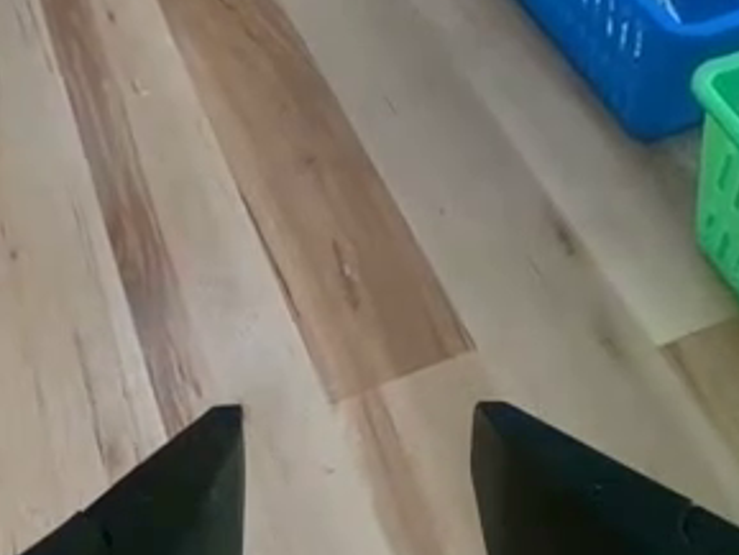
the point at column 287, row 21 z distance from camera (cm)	31.4
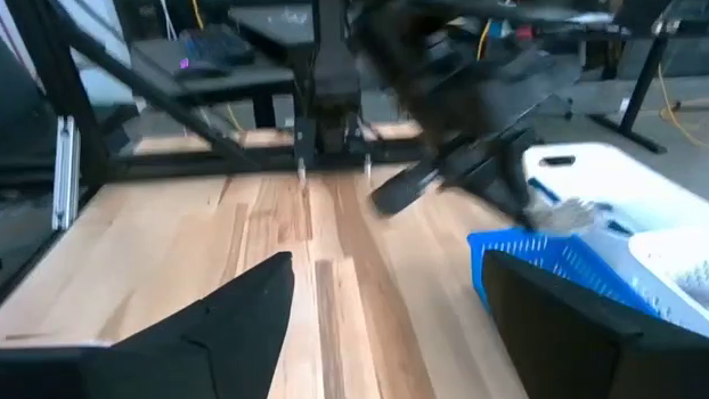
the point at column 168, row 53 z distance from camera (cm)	93.8
